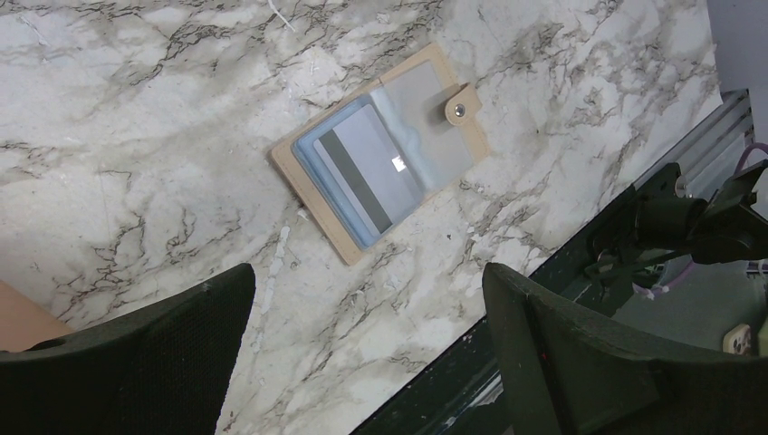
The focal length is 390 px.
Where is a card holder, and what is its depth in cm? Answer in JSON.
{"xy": [390, 144], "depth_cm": 29.6}
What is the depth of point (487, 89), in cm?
35.4
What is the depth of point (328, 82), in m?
0.281
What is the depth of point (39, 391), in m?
0.056
